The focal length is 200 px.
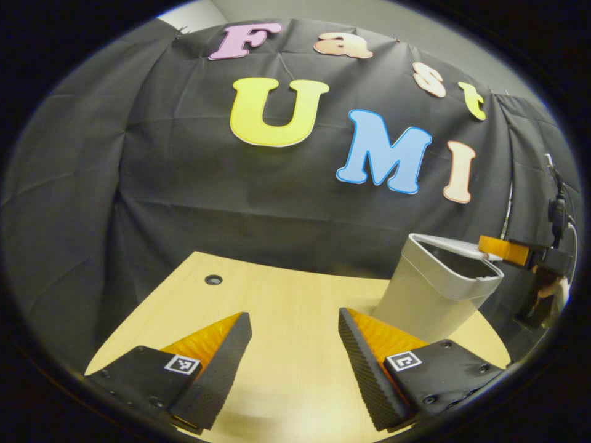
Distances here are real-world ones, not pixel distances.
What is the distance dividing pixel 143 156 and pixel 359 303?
103.3 cm

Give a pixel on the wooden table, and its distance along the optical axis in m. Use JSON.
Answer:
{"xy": [267, 295], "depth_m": 0.532}

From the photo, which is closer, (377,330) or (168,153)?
(377,330)

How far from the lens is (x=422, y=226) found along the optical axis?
2.462 ft

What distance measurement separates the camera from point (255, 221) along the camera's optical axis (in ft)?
2.39

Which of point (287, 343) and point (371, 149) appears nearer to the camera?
point (287, 343)

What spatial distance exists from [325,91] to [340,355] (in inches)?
36.51

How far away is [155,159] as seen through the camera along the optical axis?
61.1cm

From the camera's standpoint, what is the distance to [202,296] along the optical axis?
1.528 ft

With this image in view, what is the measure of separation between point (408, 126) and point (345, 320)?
82.8 centimetres

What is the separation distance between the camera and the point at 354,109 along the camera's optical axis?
0.60 m

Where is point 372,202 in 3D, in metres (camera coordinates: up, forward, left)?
(0.084, 0.716, -0.296)

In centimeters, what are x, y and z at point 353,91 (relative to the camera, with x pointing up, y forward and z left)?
(56.4, 56.8, -22.2)

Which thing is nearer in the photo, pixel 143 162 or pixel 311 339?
pixel 311 339

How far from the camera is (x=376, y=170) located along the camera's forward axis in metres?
0.67

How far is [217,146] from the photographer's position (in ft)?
2.07

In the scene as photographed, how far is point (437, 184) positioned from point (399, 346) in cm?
87.8

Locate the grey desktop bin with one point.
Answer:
(427, 295)

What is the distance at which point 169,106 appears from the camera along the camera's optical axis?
54.3 cm
